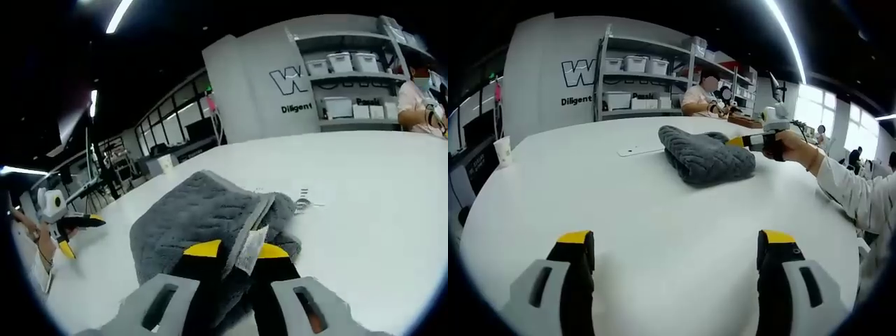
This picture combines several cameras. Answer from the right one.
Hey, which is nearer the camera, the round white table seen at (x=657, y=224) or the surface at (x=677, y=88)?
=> round white table seen at (x=657, y=224)
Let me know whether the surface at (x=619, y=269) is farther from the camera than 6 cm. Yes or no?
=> Yes.
